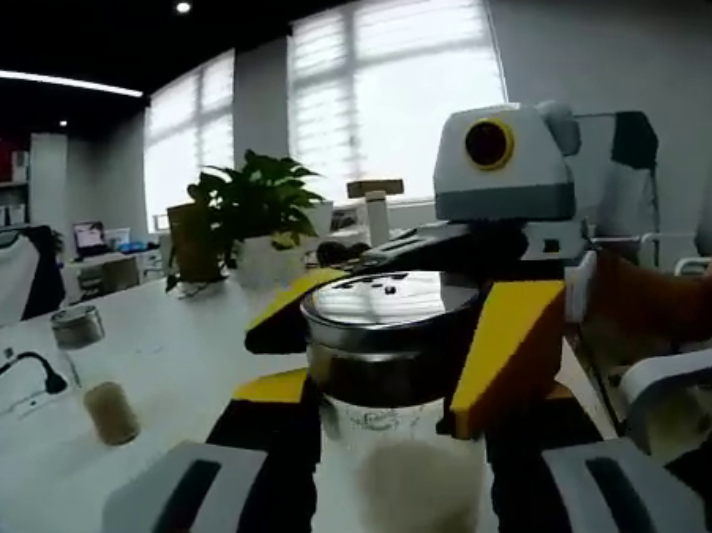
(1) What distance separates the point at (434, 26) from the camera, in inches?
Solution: Its depth is about 76.6 inches.
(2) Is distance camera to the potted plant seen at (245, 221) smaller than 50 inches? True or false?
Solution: True
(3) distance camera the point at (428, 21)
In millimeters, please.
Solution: That's 1954 millimeters.
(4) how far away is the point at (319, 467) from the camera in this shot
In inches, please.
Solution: Roughly 8.5 inches from the viewpoint.
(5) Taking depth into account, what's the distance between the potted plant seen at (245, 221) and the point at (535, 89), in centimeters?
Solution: Roughly 200.9 centimeters.
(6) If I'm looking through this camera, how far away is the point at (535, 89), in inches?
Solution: Estimated at 68.1 inches.
